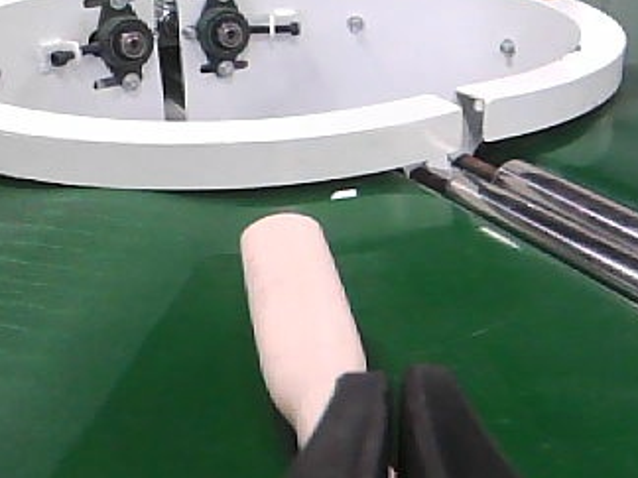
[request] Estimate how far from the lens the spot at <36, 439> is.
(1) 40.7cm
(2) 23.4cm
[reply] (1)
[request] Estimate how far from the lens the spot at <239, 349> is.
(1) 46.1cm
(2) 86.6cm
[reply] (1)
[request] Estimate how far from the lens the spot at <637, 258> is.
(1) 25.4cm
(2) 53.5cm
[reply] (2)
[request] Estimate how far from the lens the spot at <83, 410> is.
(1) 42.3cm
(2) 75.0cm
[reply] (1)
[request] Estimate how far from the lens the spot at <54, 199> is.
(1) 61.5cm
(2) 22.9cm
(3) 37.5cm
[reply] (1)
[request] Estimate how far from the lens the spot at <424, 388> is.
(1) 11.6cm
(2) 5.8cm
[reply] (1)
